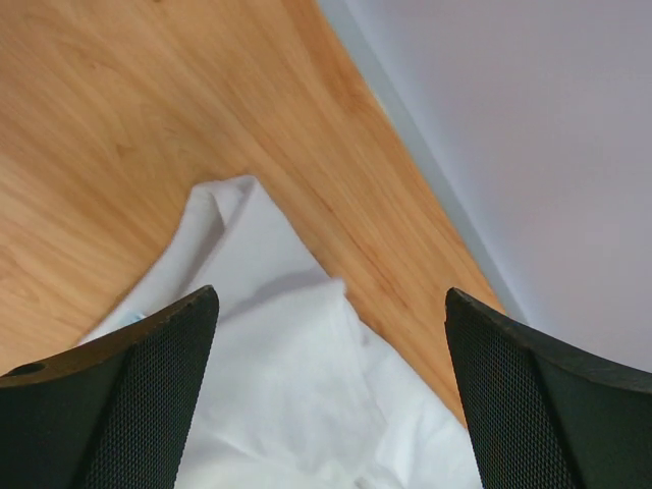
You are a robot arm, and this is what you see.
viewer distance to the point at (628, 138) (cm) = 25.0
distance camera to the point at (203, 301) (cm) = 13.4
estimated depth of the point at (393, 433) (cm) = 37.7
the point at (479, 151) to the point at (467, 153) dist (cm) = 1.3
